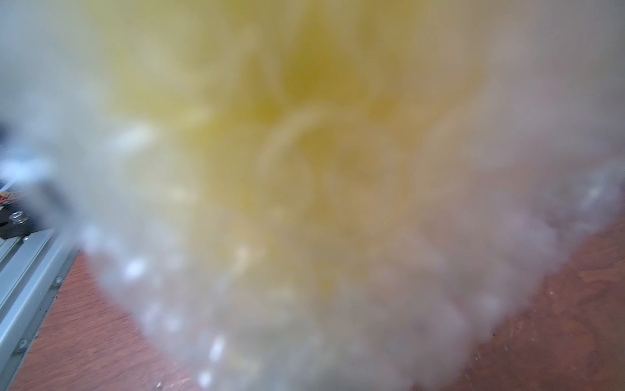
Depth estimate for the surface at <54, 282>, please. (in cm) No need to be exact. Format: JSON
Answer:
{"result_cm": 17}
Depth estimate for the surface at <99, 304>, please. (in cm) No need to be exact. Format: JSON
Answer:
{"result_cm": 15}
Depth estimate for the surface at <109, 296>, please. (in cm) No need to be exact. Format: JSON
Answer:
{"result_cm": 16}
Depth estimate for the surface at <273, 371>, please. (in cm) No need to be exact. Format: JSON
Answer:
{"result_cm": 7}
Depth estimate for the surface at <75, 289>, please. (in cm) No need to be exact. Format: JSON
Answer:
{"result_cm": 16}
Depth estimate for the surface at <112, 356>, please. (in cm) No need to be exact. Format: JSON
Answer:
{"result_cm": 13}
